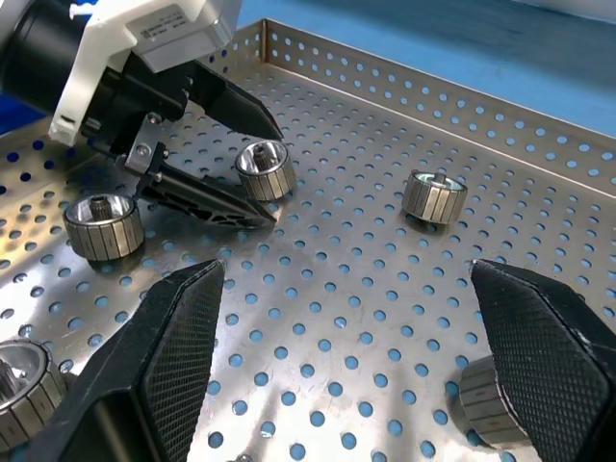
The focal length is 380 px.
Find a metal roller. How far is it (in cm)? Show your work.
Pixel: (103, 221)
Edges: (96, 194), (112, 259)
Size in pixels = √((112 − 96)² + (259 − 194)²) = 67 px
True size ≈ 3.4 cm
Distance from the camera = focal length × true size / size in pixels = 380 × 3.4 / 67 = 19.3 cm
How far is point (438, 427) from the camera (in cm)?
15.8
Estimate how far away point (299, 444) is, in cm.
15.0
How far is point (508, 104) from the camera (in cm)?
27.4
